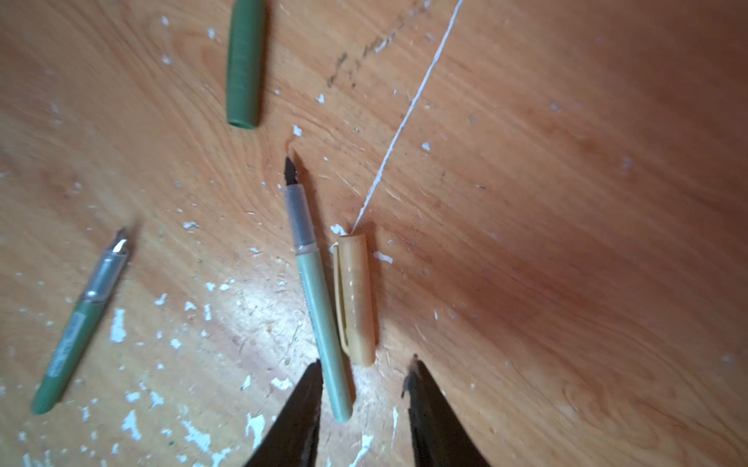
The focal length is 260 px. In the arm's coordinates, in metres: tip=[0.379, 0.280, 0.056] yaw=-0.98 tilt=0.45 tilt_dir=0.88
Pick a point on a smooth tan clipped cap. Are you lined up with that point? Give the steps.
Smooth tan clipped cap: pixel (356, 299)
Spot straight below the gripper: (376, 337)
Gap right in the image ≈ -0.009 m
Gap up in the image ≈ 0.018 m
Image right, in the arm's axes = (cos(yaw), sin(yaw)) = (cos(-0.98), sin(-0.98)) = (0.557, -0.830)
Image up, in the arm's axes = (-sin(yaw), cos(yaw)) = (0.830, 0.557)
Move = gap right * image right + gap up * image up = -0.009 * (0.557, -0.830) + 0.018 * (0.830, 0.557) = (0.010, 0.017) m
Goal = tip + move = (0.379, 0.280) + (0.010, 0.017) = (0.389, 0.297) m
Distance to move = sqrt(0.010^2 + 0.017^2) = 0.01972 m
Lined up (within 0.02 m)? 0.01972 < 0.02, so yes
